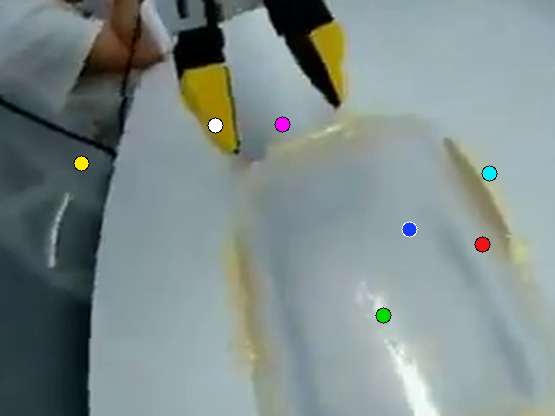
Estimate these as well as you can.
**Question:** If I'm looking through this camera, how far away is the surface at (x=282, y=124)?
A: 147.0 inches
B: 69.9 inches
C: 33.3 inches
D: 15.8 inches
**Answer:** D

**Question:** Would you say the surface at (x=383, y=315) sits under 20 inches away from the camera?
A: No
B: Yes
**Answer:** B

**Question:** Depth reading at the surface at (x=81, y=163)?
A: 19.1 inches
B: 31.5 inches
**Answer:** A

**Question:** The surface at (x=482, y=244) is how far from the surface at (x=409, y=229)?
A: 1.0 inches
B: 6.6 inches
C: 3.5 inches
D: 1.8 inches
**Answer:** D

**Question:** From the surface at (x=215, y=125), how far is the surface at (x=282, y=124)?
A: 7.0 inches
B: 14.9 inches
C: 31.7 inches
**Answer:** A

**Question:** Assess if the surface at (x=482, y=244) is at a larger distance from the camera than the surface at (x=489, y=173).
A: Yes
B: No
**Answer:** B

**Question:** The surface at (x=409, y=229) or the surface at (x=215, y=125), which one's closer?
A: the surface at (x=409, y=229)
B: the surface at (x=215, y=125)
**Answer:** B

